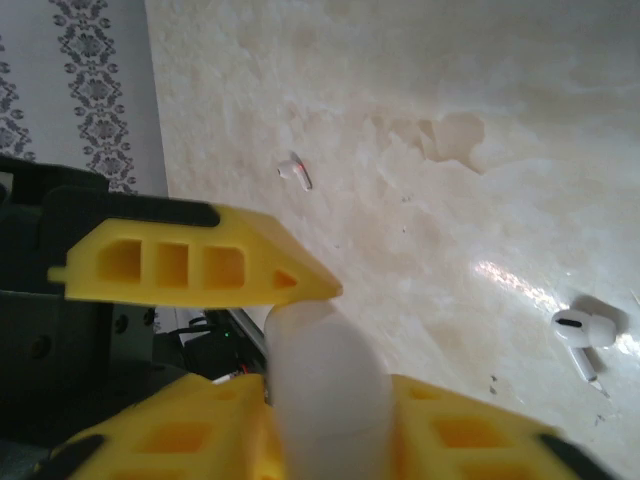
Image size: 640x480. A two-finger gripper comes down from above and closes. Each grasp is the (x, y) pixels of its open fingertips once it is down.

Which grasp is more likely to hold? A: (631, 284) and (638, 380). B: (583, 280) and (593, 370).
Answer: B

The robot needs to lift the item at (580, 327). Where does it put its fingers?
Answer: [[583, 283], [591, 366]]

